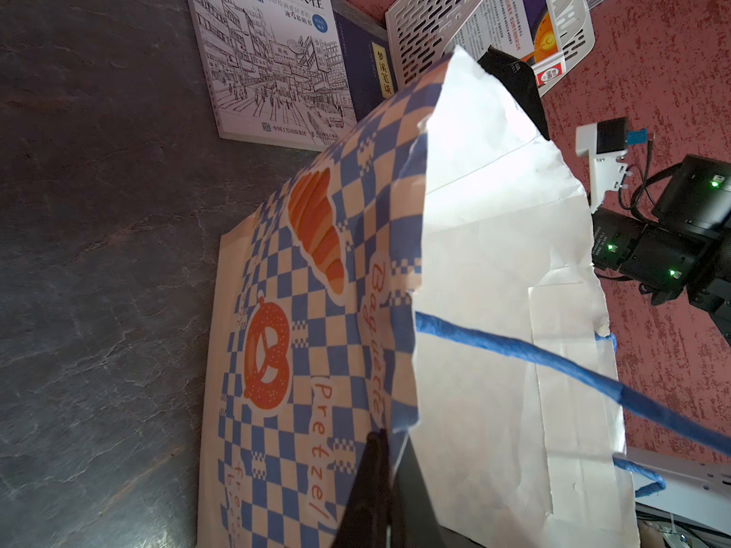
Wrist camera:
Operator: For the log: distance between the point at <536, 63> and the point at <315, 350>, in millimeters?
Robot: 521 mm
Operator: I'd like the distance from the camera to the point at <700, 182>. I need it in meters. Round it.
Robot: 0.26 m
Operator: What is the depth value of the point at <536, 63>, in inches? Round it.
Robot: 17 in
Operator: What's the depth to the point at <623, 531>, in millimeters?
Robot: 203 mm
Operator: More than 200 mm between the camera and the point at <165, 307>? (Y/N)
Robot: Y
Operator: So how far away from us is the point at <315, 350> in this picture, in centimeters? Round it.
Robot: 14 cm
